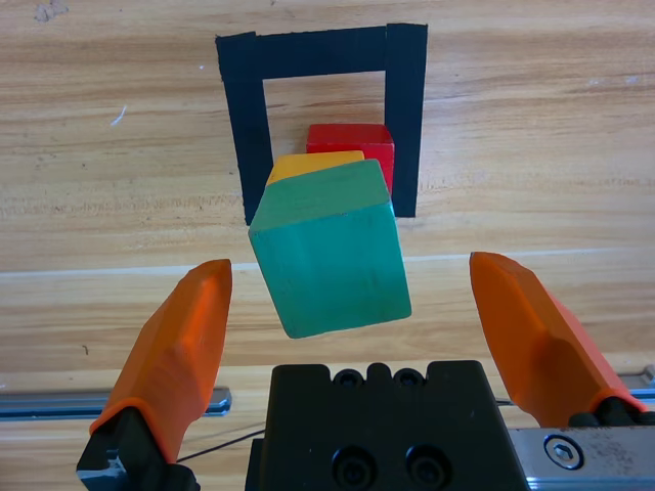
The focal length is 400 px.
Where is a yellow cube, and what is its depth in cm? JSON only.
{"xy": [307, 164], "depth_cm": 15.5}
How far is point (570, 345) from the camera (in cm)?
9.0
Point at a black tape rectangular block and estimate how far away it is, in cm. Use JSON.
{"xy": [307, 50], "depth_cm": 19.6}
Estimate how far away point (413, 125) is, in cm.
21.4
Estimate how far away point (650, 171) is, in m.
0.23
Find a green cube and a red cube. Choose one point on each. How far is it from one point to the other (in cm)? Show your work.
Green cube: pixel (334, 251), depth ≈ 11.4 cm
Red cube: pixel (353, 137), depth ≈ 18.8 cm
Gap across the image ≈ 5.4 cm
Depth gap = 18.8 - 11.4 = 7.4 cm
Straight-line distance = sqrt(gap across the image^2 + depth gap^2) = sqrt(5.4^2 + 7.4^2) = 9.2 cm
